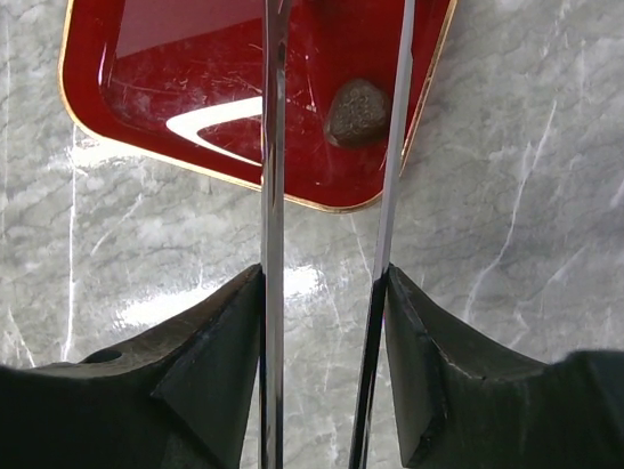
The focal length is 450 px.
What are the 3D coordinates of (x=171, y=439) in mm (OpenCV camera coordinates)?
(-22, 32, 71)

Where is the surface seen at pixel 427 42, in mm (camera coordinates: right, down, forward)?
(52, -86, 195)

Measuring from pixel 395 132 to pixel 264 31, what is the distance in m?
0.080

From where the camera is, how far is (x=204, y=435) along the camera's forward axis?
8.6 centimetres

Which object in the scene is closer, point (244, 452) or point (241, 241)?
point (241, 241)

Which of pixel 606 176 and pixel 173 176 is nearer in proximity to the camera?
pixel 606 176

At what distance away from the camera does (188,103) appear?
0.742 feet

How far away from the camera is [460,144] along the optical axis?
8.28 inches

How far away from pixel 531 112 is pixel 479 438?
18.8cm

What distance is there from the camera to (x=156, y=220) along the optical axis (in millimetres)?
244

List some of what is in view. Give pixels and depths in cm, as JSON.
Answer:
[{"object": "red tray", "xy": [161, 75], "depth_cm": 22.5}]

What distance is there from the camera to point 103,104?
22.9 cm

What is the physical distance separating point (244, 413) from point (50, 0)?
22.9 centimetres

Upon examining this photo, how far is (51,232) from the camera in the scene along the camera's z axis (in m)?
0.255

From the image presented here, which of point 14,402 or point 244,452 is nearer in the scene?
point 14,402

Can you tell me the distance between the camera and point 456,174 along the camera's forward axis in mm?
213

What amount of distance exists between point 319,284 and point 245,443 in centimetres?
10.6

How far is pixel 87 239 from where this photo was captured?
253 mm
